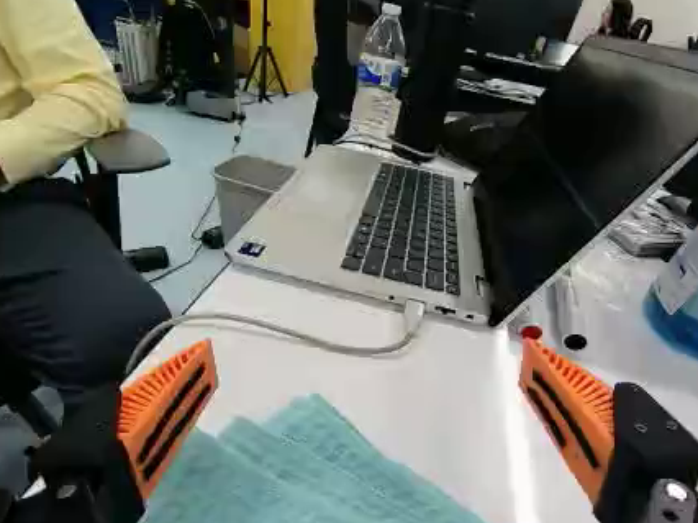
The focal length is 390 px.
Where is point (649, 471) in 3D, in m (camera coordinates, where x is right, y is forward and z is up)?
(0.082, 0.103, -0.057)

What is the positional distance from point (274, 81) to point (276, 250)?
4090mm

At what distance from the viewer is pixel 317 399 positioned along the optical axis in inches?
8.49

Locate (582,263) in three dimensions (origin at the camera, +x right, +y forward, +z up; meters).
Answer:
(0.260, 0.428, -0.002)

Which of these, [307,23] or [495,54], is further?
[307,23]

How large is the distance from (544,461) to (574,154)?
0.816 ft

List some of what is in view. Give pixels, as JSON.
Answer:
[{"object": "water bottle", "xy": [379, 71]}]

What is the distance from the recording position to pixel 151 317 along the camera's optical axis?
48.7cm

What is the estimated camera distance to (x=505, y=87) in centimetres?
174.1

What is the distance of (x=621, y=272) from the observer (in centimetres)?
42.5

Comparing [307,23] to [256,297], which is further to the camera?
[307,23]

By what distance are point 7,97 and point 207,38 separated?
2.813 m

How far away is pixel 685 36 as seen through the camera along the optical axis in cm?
353.7

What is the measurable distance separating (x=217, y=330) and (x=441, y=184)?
1.214ft

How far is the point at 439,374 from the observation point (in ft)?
0.866

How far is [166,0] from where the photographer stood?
281.9 cm

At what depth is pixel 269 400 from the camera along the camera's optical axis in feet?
0.753

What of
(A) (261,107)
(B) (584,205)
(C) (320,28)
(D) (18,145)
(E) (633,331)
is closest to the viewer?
(B) (584,205)
